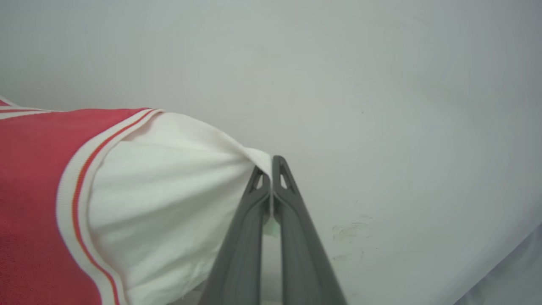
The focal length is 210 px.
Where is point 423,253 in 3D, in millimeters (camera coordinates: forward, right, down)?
(557, 426, 289)

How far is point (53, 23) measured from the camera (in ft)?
0.966

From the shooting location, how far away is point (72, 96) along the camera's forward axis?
0.335 m

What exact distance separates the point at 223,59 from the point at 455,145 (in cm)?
51.0

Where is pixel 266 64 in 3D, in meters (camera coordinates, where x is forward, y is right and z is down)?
(0.347, -0.007, -0.143)

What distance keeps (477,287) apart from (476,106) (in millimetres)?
655

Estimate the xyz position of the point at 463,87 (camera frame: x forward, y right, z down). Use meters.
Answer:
(0.389, 0.380, -0.121)

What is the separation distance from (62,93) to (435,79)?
666 millimetres

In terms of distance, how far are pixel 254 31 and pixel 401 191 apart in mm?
456

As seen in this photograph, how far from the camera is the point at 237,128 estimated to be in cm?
38.2

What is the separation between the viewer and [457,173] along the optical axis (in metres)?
0.466

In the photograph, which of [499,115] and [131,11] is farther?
[499,115]

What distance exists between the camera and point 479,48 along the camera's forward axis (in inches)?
13.98

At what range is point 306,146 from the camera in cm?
40.6

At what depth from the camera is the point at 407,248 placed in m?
0.543

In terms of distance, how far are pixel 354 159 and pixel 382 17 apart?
25.8 centimetres

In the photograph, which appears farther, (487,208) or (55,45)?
(487,208)

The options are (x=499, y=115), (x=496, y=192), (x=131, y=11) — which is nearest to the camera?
(x=131, y=11)

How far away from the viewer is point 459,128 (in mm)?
423

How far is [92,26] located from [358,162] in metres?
0.521

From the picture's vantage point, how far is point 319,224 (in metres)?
0.481

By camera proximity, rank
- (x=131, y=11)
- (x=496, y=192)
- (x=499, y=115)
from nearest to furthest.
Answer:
(x=131, y=11) < (x=499, y=115) < (x=496, y=192)
